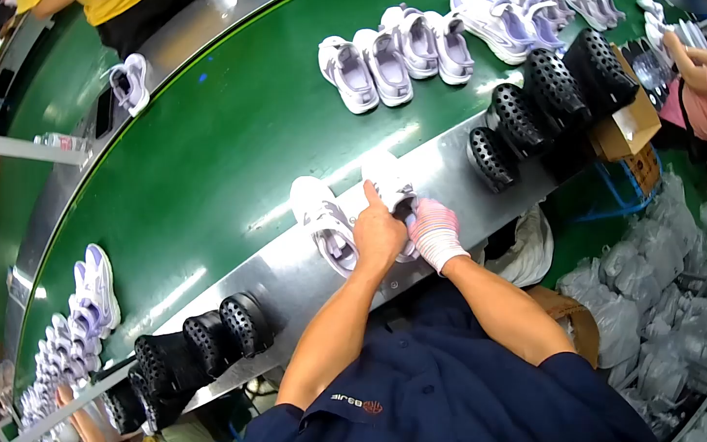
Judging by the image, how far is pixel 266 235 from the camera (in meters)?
0.632

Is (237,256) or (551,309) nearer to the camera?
(237,256)

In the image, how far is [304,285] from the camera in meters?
0.611

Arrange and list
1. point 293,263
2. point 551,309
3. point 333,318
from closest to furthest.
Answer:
point 333,318, point 293,263, point 551,309

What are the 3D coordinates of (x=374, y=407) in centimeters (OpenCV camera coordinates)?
(1.5, 16.8, 23.2)

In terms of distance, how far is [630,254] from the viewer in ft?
3.230

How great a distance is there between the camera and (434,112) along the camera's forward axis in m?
0.638

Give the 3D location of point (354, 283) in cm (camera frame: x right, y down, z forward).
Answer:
(0.0, 8.5, 40.4)

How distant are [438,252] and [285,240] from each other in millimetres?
322

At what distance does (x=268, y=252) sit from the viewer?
0.625m

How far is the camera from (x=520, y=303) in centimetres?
33.7

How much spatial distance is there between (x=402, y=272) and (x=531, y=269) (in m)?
0.806

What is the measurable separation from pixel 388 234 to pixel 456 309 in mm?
216

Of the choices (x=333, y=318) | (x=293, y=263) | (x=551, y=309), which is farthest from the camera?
(x=551, y=309)

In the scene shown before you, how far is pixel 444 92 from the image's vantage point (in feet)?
2.079

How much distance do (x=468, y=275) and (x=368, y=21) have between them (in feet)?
2.025

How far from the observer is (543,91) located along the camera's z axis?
0.379m

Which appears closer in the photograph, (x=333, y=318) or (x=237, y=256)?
(x=333, y=318)

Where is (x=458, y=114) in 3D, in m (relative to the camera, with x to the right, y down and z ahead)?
(0.238, -0.251, 0.632)

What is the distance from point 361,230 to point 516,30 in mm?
624

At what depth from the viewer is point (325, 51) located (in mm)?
610

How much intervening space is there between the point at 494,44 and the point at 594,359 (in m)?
1.230
